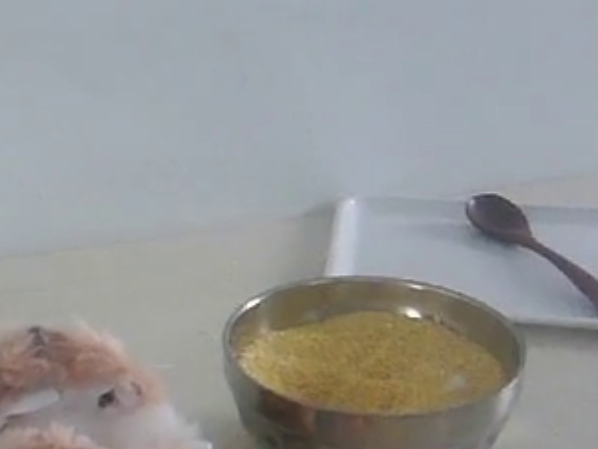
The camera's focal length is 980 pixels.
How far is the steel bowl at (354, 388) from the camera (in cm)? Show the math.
Real size: about 12.4 cm
Edge pixels: (230, 388), (519, 388)
Apparent size = 519 - 230 = 289 px
Depth = focal length * real size / apparent size = 980 * 12.4 / 289 = 42.0 cm
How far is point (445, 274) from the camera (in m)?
0.671
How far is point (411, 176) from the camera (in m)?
0.781
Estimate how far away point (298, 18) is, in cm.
68.7
